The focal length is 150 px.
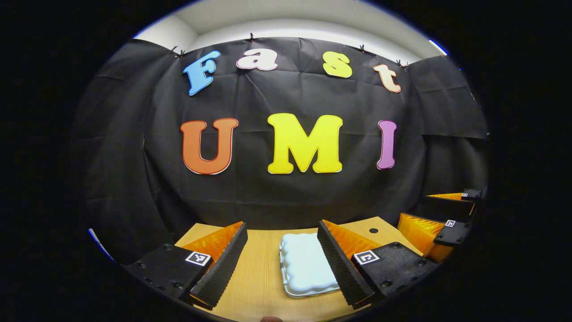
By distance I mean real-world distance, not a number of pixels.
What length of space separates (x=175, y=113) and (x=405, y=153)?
51.44 inches

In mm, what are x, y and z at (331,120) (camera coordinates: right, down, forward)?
(230, -242, 593)

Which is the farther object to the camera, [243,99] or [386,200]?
[386,200]

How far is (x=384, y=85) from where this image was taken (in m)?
0.548

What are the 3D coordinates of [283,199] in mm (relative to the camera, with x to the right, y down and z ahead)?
(10, 163, 632)

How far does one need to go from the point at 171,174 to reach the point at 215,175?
25.9 centimetres

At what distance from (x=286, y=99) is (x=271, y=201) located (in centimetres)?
53.1

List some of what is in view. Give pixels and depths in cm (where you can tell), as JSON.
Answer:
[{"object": "cloth wall", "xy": [286, 197], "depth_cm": 63.1}, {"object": "tabletop", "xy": [259, 277]}, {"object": "small white suitcase", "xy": [307, 264]}]

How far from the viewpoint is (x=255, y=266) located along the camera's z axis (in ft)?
1.329

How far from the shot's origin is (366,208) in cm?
67.0

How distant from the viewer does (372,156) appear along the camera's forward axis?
0.610 m

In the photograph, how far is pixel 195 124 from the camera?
1.896ft

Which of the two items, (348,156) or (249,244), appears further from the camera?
(348,156)

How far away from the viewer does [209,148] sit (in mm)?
600

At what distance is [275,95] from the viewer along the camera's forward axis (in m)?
0.575

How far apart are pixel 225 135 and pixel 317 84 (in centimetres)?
51.2

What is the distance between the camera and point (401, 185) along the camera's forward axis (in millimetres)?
651
